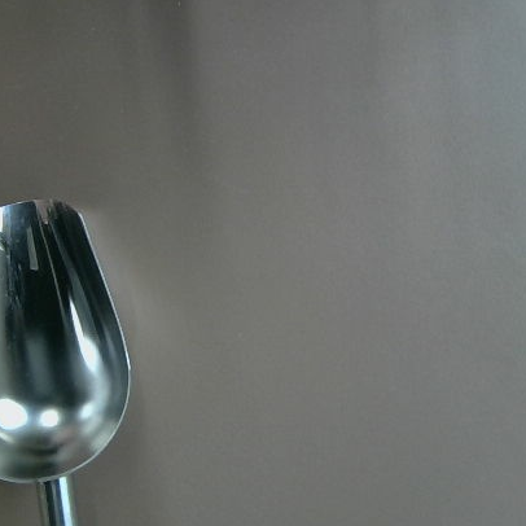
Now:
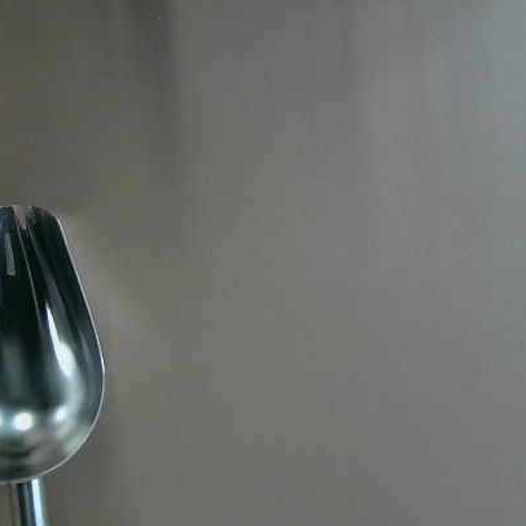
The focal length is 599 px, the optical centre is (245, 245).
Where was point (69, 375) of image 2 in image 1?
[94, 370]
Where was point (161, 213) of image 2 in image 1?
[184, 204]
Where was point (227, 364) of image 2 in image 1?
[254, 358]
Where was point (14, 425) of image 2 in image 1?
[41, 422]
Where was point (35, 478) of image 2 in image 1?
[63, 476]
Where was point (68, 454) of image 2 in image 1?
[95, 451]
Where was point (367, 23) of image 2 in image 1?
[393, 2]
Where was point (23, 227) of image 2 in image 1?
[45, 221]
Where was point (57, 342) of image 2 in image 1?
[82, 338]
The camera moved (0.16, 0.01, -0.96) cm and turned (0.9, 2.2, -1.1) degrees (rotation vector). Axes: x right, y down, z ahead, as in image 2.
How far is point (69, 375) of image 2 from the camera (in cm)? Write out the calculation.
In image 1: (94, 370)
Lens distortion: small
Without the rotation = (94, 370) rotated by (-0.9, -2.2, 1.1) degrees = (66, 378)
Shift in x = 66 - 69 = -3 px, too small to triangulate
Depth by eye ≈ 32.9 cm
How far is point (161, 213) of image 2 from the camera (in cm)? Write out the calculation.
In image 1: (184, 204)
Lens distortion: small
Without the rotation = (184, 204) rotated by (-0.9, -2.2, 1.1) degrees = (161, 212)
Shift in y = 212 - 213 = -1 px, too small to triangulate
Depth by eye ≈ 35.7 cm
